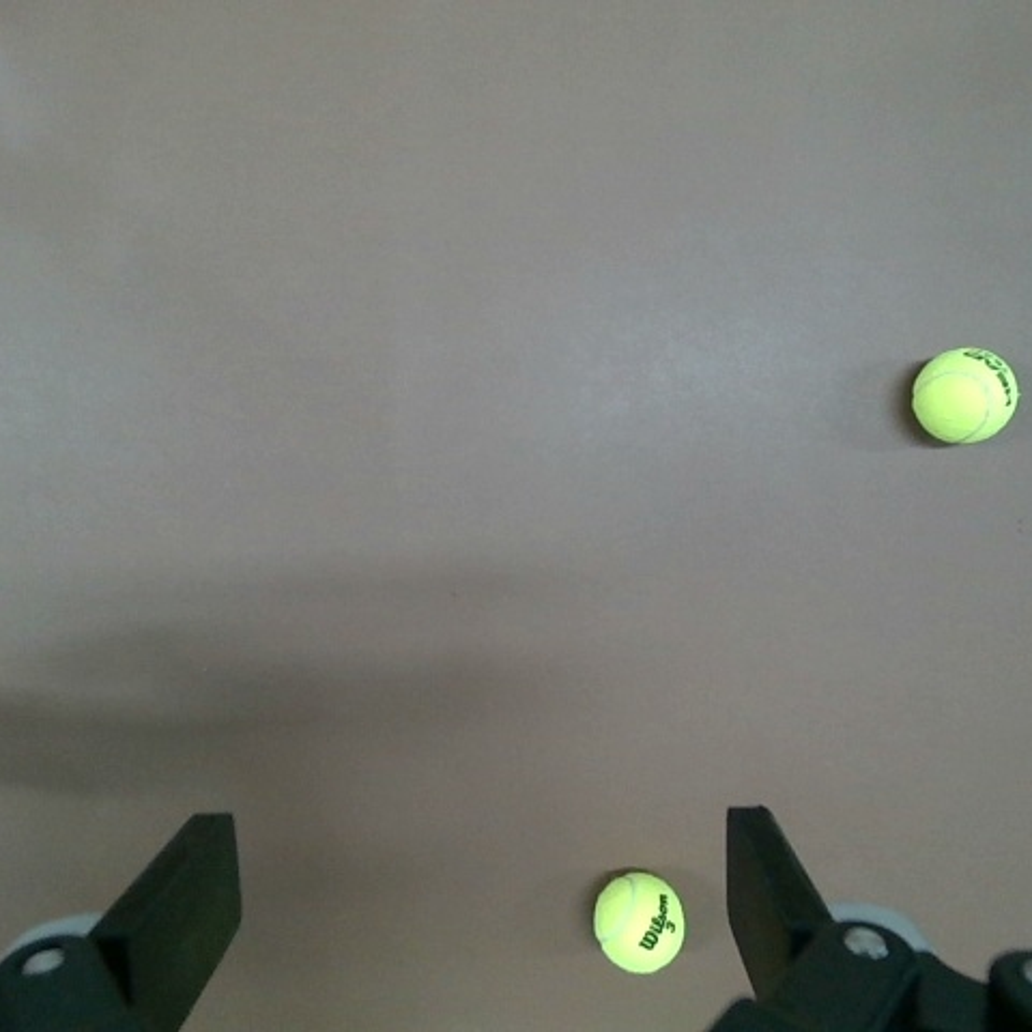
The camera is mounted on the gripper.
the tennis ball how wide 68 mm
